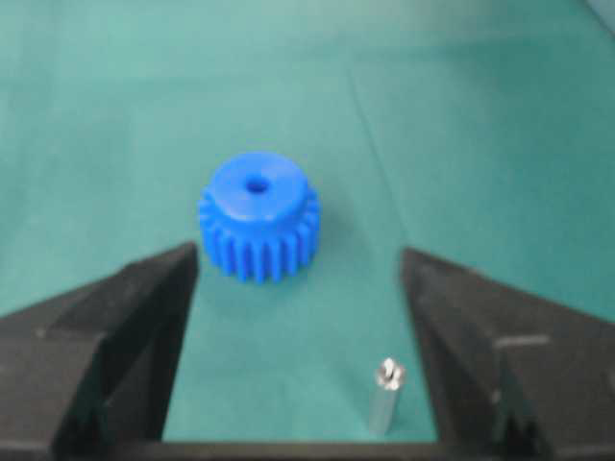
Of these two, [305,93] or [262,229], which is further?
[305,93]

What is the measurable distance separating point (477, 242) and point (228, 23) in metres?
0.274

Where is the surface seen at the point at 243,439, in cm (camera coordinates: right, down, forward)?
(-2.7, 9.0, 28.0)

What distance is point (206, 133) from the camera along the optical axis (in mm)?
412

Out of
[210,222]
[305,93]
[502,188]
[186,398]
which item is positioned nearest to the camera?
[186,398]

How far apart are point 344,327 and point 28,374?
0.242 meters

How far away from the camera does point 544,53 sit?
47.3 cm

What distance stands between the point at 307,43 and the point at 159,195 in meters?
0.185

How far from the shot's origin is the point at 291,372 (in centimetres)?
30.1

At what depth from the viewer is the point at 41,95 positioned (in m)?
0.436

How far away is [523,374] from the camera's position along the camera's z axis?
0.303 feet

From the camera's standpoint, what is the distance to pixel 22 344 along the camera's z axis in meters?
0.092

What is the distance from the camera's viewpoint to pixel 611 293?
332 mm

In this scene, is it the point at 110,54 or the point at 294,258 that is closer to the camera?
the point at 294,258

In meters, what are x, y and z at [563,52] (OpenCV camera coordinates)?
(0.197, -0.142, 0.474)

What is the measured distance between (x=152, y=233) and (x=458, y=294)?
265 millimetres

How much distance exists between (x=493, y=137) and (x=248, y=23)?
8.50 inches

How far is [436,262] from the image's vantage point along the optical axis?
0.136m

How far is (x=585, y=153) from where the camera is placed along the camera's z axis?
0.402 meters

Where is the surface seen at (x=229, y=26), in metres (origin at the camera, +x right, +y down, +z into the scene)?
(-0.059, -0.169, 0.494)

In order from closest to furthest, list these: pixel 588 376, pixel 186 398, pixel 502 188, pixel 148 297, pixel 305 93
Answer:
1. pixel 588 376
2. pixel 148 297
3. pixel 186 398
4. pixel 502 188
5. pixel 305 93

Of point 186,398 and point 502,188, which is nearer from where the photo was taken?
point 186,398

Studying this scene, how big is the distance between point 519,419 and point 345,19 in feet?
1.486
